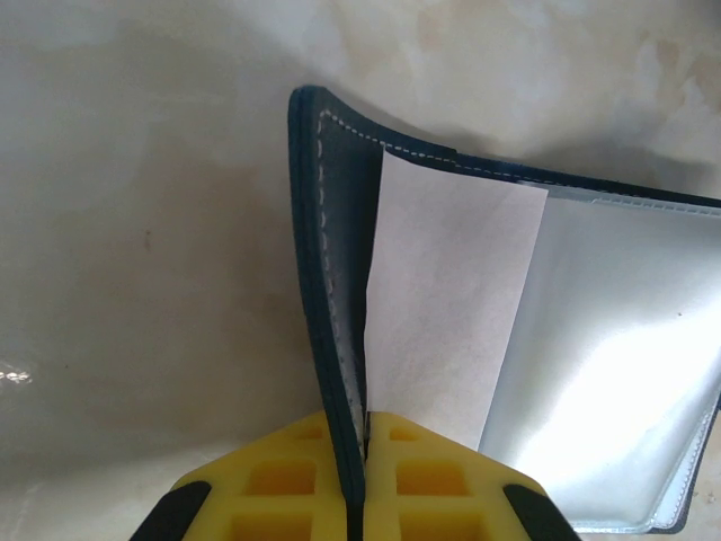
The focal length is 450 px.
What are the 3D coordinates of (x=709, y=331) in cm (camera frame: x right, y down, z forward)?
(10.5, 1.7, 12.9)

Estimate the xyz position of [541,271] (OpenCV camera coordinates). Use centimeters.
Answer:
(4.8, -0.1, 11.3)

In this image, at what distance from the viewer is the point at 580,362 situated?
126mm

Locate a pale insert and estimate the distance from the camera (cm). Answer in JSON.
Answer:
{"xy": [452, 306], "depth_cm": 10.4}

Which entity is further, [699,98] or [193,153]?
[699,98]

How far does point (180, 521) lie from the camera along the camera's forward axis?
0.181 ft

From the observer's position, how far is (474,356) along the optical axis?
0.363ft

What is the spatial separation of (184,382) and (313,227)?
52 millimetres

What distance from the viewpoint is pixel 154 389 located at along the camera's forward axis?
9.0cm

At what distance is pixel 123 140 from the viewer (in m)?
0.078

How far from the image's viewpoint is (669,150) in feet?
0.431

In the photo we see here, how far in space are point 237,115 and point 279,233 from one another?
2.4cm

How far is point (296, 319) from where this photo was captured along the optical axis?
98 millimetres

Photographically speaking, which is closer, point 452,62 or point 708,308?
point 452,62

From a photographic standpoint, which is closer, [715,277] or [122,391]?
[122,391]

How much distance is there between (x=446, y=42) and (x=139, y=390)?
9.8 centimetres

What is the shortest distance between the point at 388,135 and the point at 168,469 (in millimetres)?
85

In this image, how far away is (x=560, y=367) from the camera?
0.124 metres
